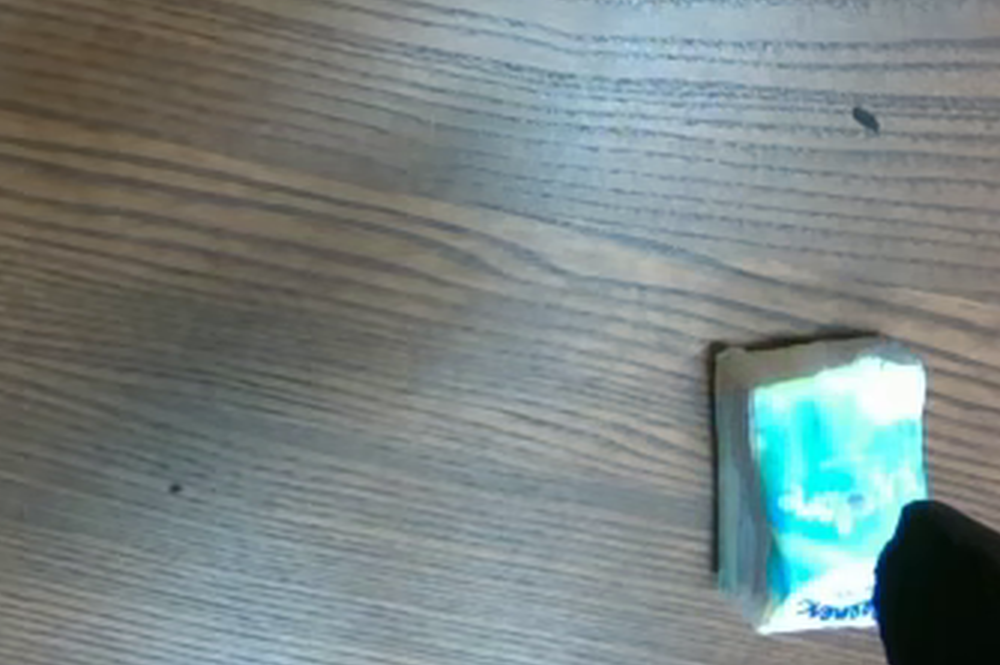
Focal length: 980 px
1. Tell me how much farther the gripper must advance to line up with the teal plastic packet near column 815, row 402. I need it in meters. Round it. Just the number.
0.13
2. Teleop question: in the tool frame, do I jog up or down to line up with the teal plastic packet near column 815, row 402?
down
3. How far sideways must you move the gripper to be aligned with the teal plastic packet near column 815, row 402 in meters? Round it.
0.10 to the right
